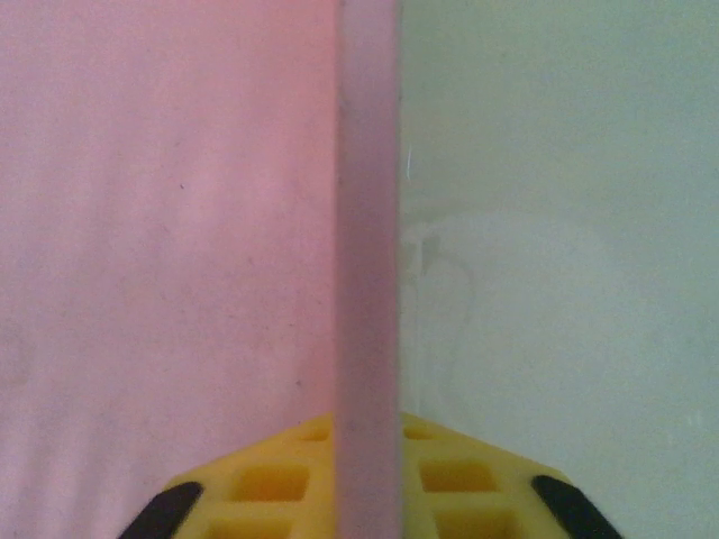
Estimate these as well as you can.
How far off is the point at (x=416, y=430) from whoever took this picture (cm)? 8.1 cm
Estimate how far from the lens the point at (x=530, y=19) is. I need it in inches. 5.1 in
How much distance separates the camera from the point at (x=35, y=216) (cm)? 12.2 cm
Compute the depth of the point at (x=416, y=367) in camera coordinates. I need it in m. 0.128 m
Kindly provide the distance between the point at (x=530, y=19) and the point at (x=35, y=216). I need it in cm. 15.4 cm
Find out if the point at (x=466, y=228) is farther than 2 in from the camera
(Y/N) Y
